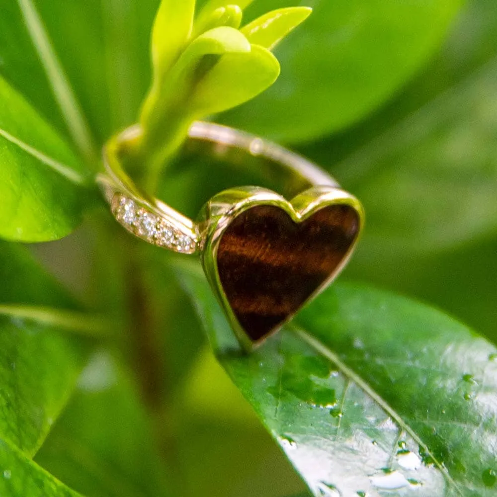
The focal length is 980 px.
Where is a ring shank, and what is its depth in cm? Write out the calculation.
Pixel: (222, 149)
Opposite edges: (99, 183), (324, 171)
Span in pixels = sqrt((324 - 99)^2 + (183 - 171)^2) = 225 px
Real span: about 2.0 cm
Distance = focal length * real span / span in pixels = 980 * 2.0 / 225 = 8.7 cm
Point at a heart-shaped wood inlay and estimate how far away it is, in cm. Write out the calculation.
Pixel: (281, 261)
Opposite edges: (228, 301), (352, 207)
Span in pixels = sqrt((352 - 228)^2 + (301 - 207)^2) = 156 px
Real span: about 1.1 cm
Distance = focal length * real span / span in pixels = 980 * 1.1 / 156 = 6.9 cm
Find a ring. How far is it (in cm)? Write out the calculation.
Pixel: (251, 231)
Opposite edges: (98, 177), (344, 265)
Span in pixels = sqrt((344 - 98)^2 + (265 - 177)^2) = 261 px
Real span: about 1.8 cm
Distance = focal length * real span / span in pixels = 980 * 1.8 / 261 = 6.8 cm
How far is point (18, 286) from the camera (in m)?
0.074
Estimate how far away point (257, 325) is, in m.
0.069
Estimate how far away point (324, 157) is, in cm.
10.1
